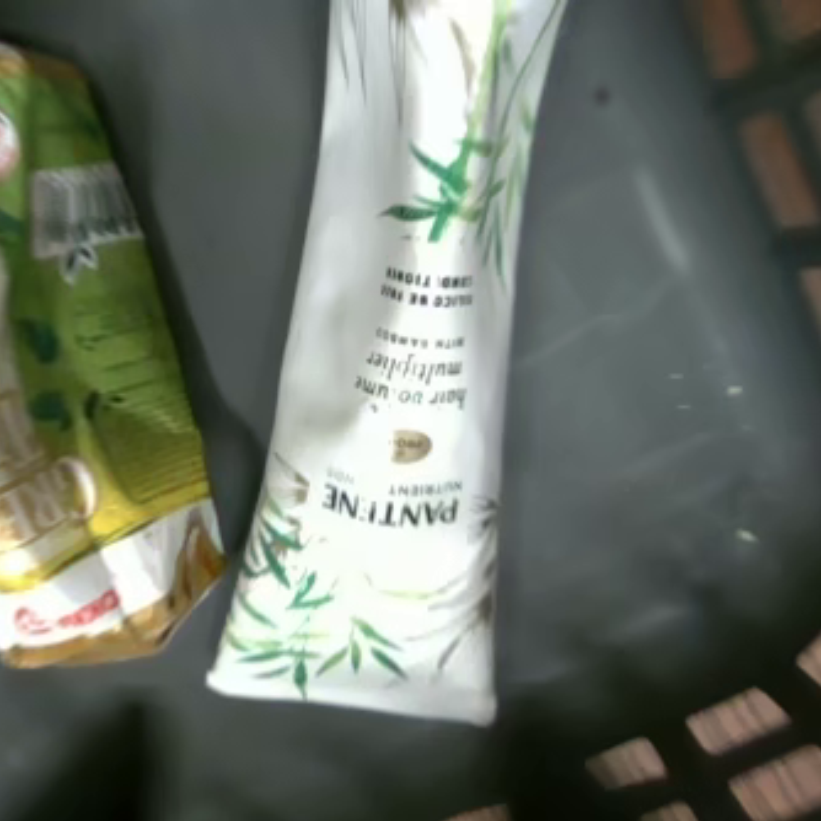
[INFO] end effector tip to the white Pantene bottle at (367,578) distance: 0.094 metres
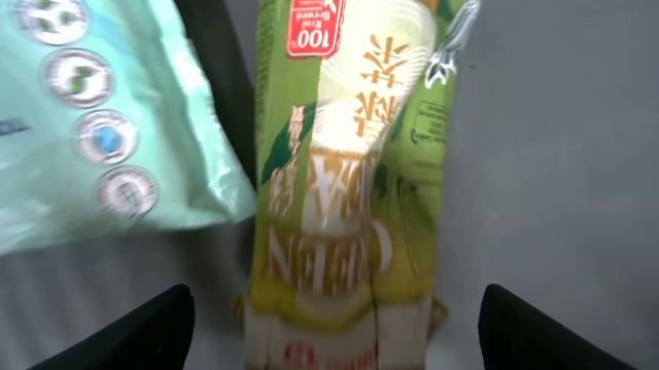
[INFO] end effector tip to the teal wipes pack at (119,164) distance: 0.068 metres
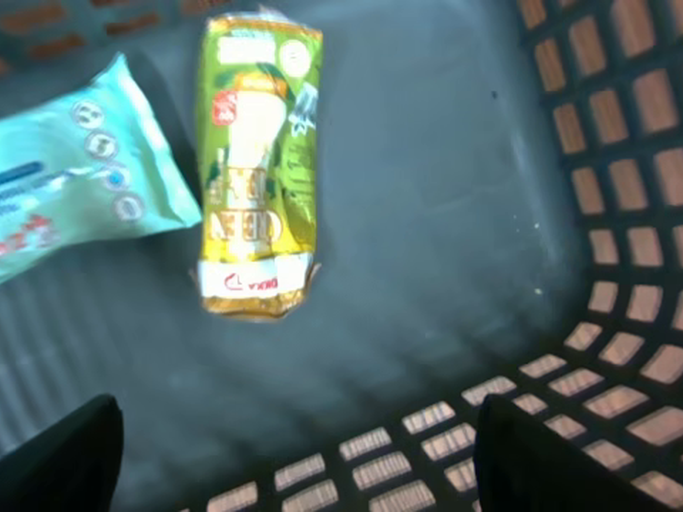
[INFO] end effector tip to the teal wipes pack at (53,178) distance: 0.171 metres
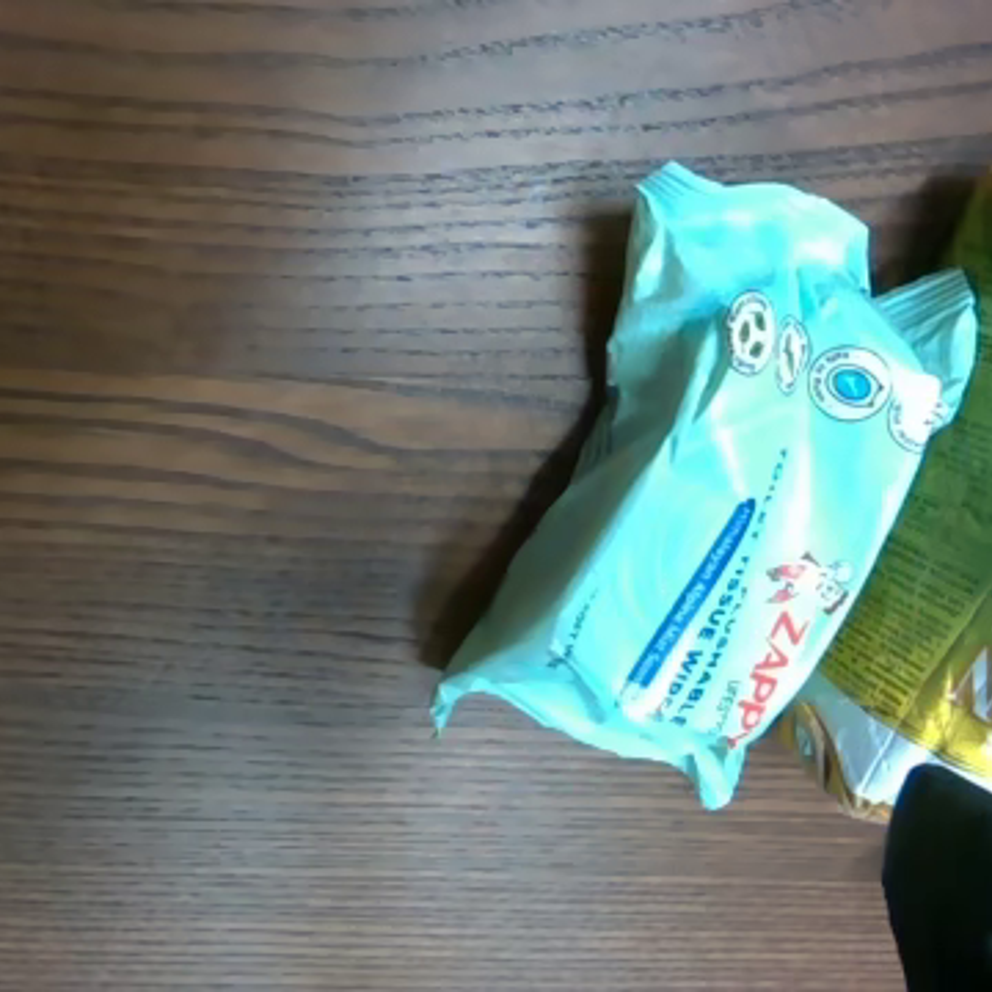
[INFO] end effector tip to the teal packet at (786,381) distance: 0.109 metres
